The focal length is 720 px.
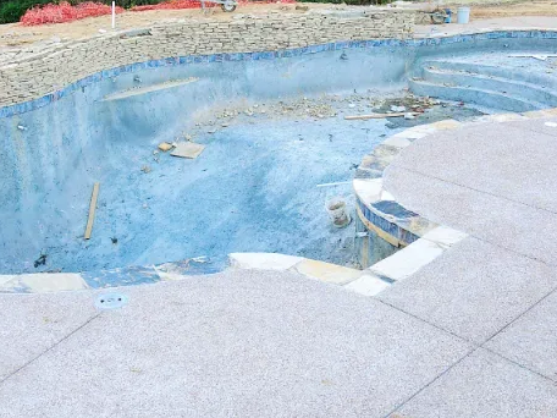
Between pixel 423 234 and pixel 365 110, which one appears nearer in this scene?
pixel 423 234

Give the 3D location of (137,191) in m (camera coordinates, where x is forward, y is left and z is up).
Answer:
(9.92, 1.96, 0.25)

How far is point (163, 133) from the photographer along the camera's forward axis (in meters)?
11.4

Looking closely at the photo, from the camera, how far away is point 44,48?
1031 cm

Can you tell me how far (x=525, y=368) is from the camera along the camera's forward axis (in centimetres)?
356

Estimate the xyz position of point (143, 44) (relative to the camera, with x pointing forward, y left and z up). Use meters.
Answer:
(11.64, 2.22, 2.71)

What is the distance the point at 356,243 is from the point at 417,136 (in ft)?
4.73

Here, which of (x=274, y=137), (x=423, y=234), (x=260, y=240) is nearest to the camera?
(x=423, y=234)

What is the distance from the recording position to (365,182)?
19.1ft

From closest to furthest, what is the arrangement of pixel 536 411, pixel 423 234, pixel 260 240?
pixel 536 411
pixel 423 234
pixel 260 240

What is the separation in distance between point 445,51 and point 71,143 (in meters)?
7.00

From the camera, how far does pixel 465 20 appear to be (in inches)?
553

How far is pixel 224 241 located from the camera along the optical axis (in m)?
8.58

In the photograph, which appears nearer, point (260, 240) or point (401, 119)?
point (260, 240)

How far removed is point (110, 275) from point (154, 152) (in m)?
6.74

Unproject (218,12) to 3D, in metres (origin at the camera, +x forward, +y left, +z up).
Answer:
(13.21, 1.13, 3.66)

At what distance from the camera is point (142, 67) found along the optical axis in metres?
11.7

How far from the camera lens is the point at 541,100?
1084 centimetres

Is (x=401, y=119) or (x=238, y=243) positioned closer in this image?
(x=238, y=243)

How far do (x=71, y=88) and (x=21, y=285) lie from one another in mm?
6609

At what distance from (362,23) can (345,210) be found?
19.5ft

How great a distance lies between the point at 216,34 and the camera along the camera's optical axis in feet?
40.2

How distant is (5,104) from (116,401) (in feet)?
22.9
